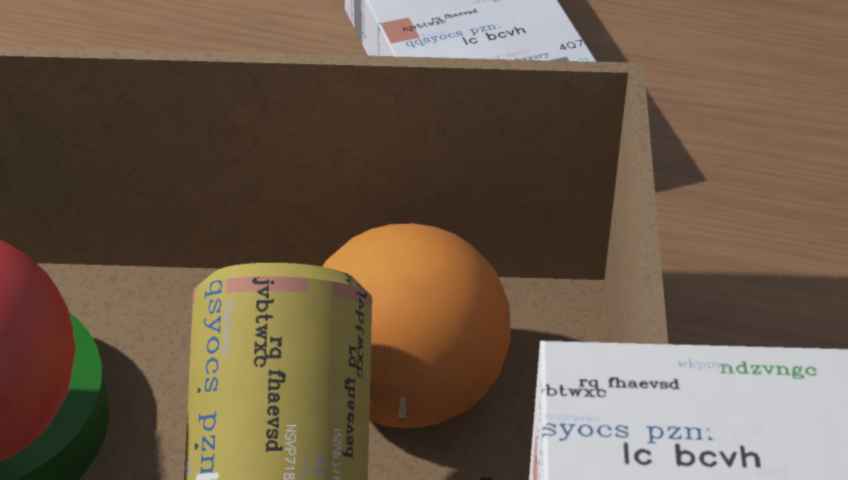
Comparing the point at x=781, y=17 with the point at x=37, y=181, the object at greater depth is the point at x=781, y=17.
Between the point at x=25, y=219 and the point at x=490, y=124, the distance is 208mm.
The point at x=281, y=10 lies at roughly 902mm from the camera.
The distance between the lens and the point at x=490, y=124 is 698mm.
